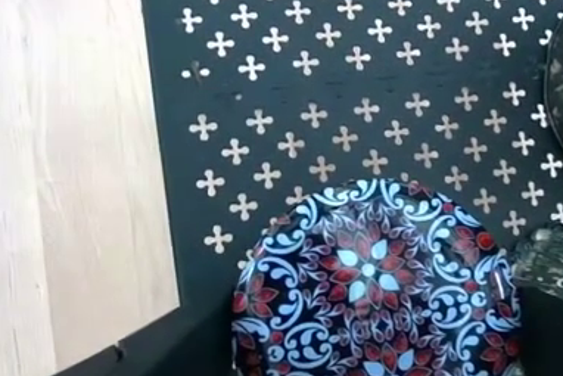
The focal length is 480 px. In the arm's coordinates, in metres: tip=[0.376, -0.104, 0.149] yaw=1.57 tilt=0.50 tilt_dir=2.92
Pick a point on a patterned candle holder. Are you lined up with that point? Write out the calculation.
Patterned candle holder: at (373, 325)
Spot straight below the gripper: (381, 307)
Offset right in the picture ~ -0.004 m
Offset up in the picture ~ -0.003 m
Picture right, in the arm's axes = (cos(yaw), sin(yaw)) = (cos(1.57), sin(1.57)) = (0.001, 1.000)
Picture up, in the arm's axes = (-sin(yaw), cos(yaw)) = (-1.000, 0.001)
Move = offset right * picture right + offset up * picture up = -0.004 * (0.001, 1.000) + (-0.003) * (-1.000, 0.001) = (0.003, -0.004) m
New position = tip + move = (0.376, -0.104) + (0.003, -0.004) = (0.379, -0.108) m
Distance to move = sqrt(0.003**2 + (-0.004)**2) = 0.005 m
Lined up (within 0.02 m)? 0.005 < 0.02, so yes
